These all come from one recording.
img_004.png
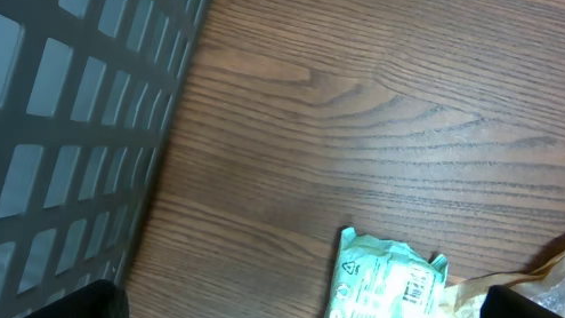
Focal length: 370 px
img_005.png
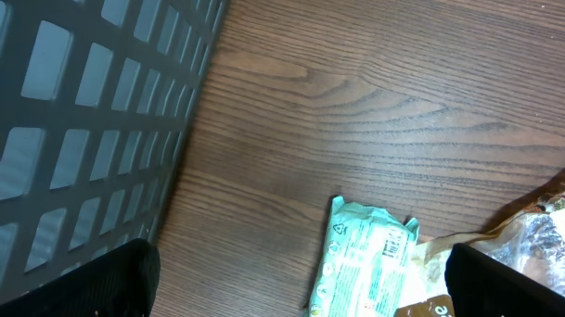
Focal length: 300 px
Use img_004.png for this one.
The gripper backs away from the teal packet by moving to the left.
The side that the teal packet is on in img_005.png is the right.
